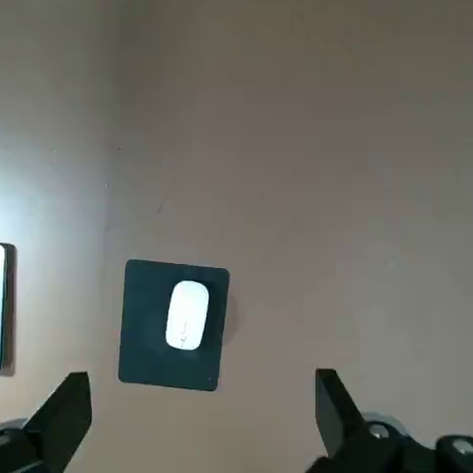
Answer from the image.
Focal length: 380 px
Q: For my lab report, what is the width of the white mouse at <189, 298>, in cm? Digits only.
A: 5.6
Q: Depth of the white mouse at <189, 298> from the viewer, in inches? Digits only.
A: 22.7
